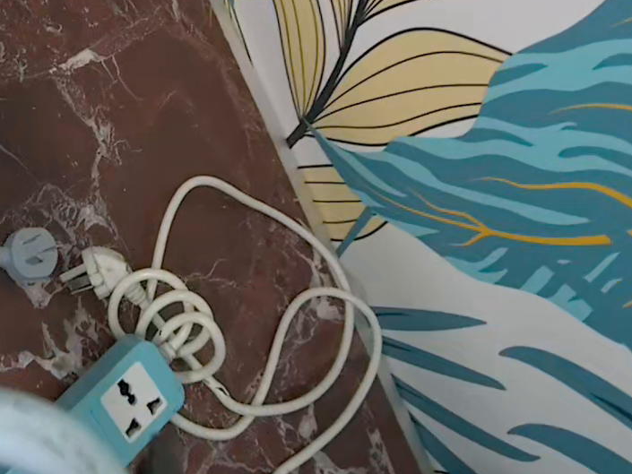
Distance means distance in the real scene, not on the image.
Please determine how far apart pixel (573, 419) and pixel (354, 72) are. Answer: I'd say 30.4 centimetres.
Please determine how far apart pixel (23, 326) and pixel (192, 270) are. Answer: I'd say 15.0 centimetres.
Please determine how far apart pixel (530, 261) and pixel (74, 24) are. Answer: I'd say 39.7 centimetres.
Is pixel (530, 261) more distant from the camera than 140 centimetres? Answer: no
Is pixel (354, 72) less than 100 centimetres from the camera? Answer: yes
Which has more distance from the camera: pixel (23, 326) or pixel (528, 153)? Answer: Pixel (528, 153) is the farther one.
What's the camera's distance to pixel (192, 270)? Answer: Looks like 50.3 centimetres.
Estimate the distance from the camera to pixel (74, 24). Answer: The camera is 45.1 centimetres from pixel (74, 24).
